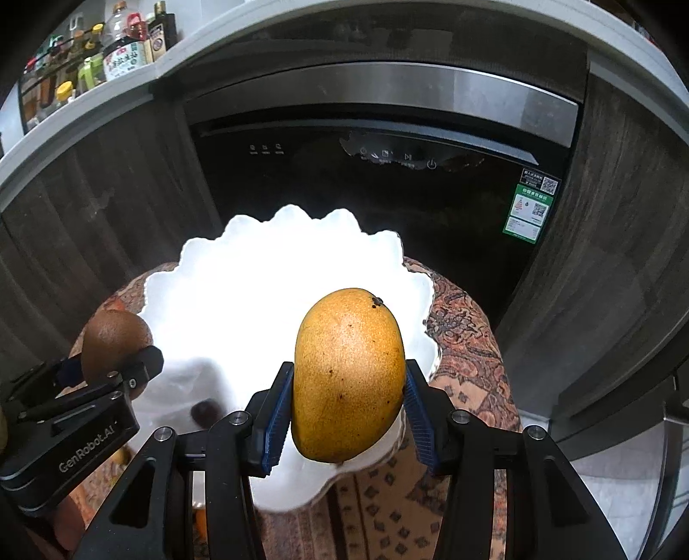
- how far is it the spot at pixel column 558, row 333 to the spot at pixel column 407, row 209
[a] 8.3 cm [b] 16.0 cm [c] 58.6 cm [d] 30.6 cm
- d
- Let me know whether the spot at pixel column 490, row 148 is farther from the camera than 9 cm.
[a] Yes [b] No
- a
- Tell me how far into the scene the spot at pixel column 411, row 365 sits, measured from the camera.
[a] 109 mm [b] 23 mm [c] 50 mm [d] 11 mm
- a
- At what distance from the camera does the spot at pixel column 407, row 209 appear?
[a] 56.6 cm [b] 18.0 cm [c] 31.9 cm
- c
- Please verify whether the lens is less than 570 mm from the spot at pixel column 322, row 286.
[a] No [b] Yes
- b
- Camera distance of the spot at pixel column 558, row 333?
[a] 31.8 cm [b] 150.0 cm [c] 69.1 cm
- a
